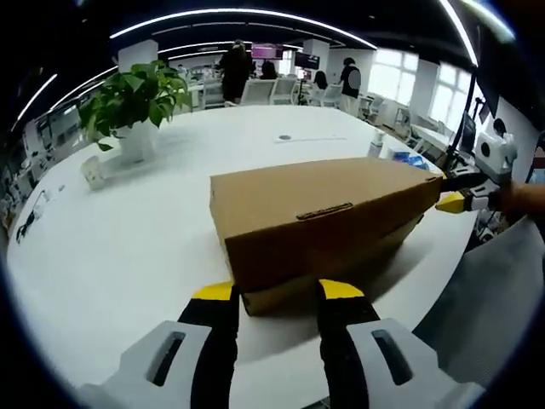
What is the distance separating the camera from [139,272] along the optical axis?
189 mm

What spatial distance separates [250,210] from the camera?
0.360 ft

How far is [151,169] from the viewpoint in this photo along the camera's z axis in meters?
0.389

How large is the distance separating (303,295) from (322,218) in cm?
14.7

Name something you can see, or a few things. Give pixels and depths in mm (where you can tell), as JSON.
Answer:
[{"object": "potted plant", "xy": [136, 102]}, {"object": "white counter", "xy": [111, 247]}, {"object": "shoe box", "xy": [319, 223], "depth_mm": 99}]

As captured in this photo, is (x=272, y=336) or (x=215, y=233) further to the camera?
(x=215, y=233)

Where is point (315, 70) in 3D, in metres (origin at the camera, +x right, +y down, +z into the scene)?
(0.814, -2.913, 3.139)

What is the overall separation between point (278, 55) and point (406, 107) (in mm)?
3593

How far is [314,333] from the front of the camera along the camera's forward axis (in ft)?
0.536

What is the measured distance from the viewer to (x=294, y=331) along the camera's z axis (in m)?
0.165

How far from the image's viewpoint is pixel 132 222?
25.3cm

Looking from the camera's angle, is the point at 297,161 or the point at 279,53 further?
the point at 279,53

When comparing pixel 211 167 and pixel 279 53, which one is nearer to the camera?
pixel 211 167

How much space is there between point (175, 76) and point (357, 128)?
2.739ft

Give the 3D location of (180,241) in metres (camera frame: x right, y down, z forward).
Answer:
(-0.149, 0.060, 0.242)

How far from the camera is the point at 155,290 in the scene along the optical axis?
175 millimetres

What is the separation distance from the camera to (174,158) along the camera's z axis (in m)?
0.433

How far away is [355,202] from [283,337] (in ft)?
0.540
